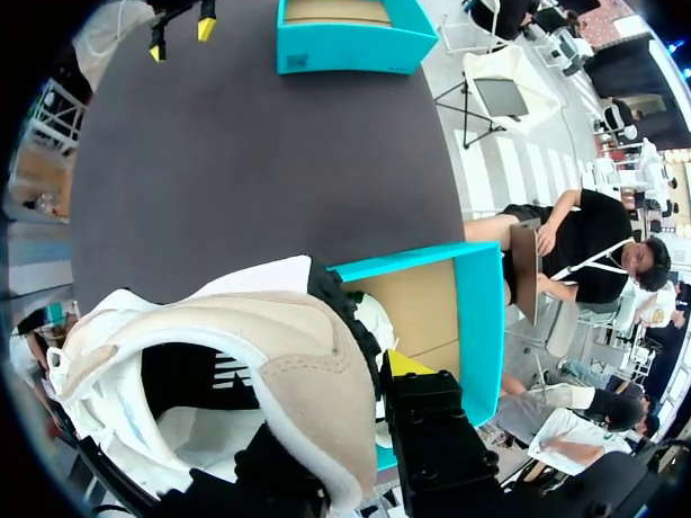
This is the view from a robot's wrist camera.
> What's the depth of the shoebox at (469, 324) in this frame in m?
0.419
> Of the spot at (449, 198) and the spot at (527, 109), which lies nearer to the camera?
spot at (449, 198)
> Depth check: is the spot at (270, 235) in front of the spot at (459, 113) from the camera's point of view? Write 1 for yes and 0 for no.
1
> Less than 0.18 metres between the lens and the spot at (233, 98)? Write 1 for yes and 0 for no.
0
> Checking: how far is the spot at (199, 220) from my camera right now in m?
0.362
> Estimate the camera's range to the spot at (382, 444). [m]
0.317
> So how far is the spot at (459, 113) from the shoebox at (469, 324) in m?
1.557
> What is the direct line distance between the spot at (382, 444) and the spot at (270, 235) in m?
0.412
